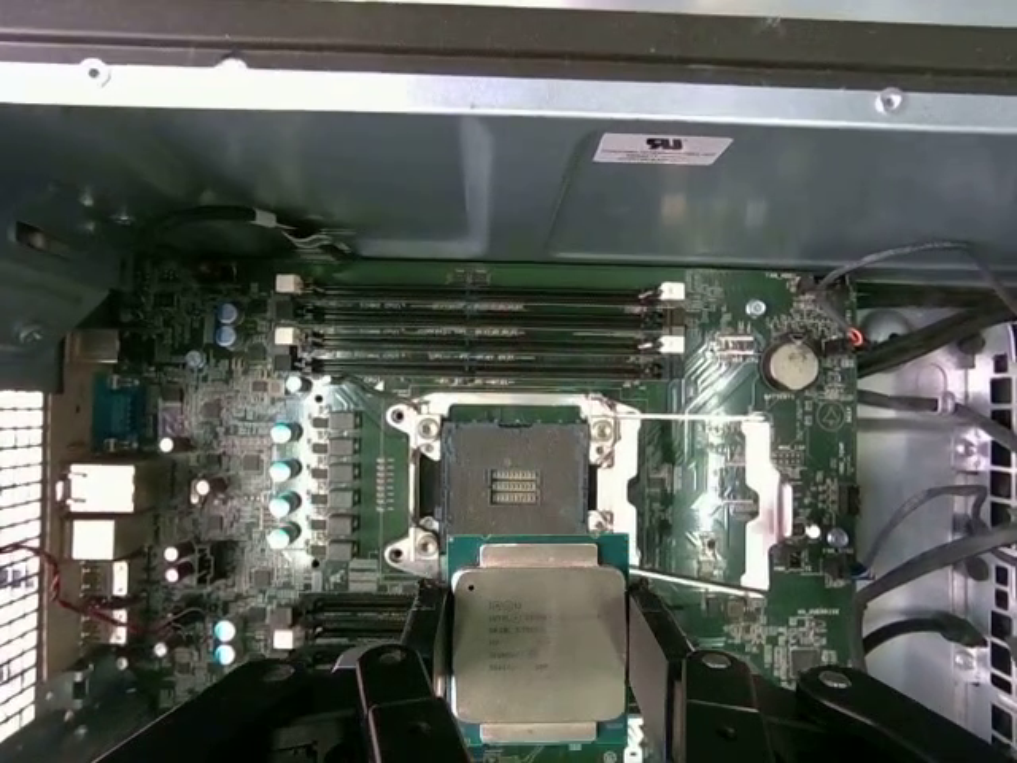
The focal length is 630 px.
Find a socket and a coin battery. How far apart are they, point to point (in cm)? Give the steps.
Socket: at (510, 474), depth ≈ 25.4 cm
Coin battery: at (790, 363), depth ≈ 25.7 cm
Gap across the image ≈ 12.3 cm
Depth gap = 25.7 - 25.4 = 0.3 cm
Distance = √(gap across the image² + depth gap²) = √(12.3² + 0.3²) = 12.3 cm
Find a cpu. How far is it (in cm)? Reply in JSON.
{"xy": [536, 649], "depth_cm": 15.0}
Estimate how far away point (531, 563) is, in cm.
15.3
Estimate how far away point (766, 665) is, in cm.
25.9
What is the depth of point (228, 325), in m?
0.25
